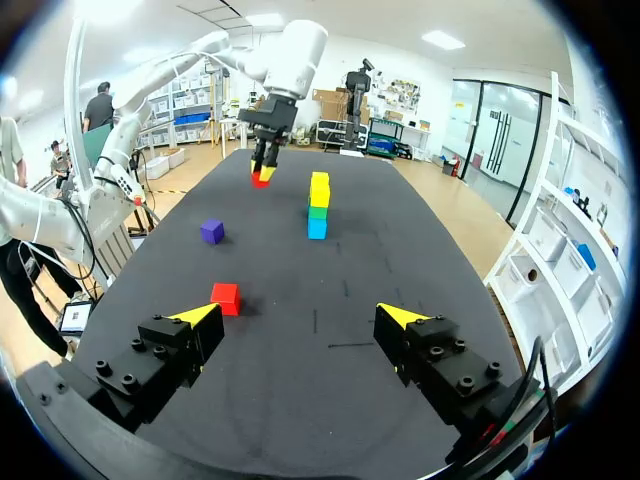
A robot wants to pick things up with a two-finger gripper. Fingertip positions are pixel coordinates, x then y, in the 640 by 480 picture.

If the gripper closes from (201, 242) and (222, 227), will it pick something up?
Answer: Yes

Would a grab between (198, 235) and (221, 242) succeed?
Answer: Yes

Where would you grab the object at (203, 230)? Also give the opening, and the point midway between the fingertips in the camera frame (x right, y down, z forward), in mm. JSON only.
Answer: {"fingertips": [[206, 245], [226, 228]], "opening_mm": 57, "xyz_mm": [-160, 6, 356]}

